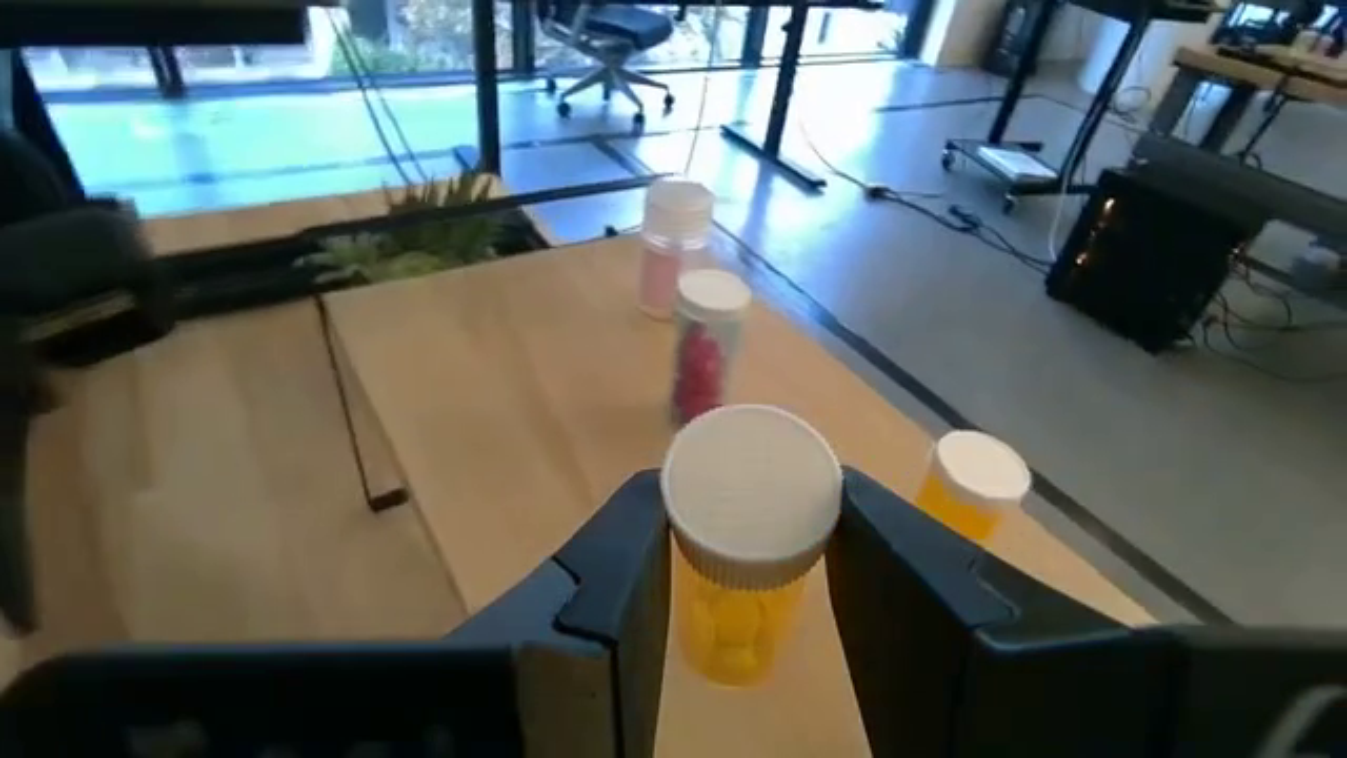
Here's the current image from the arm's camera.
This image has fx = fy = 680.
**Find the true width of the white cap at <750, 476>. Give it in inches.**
Approx. 1.0 in.

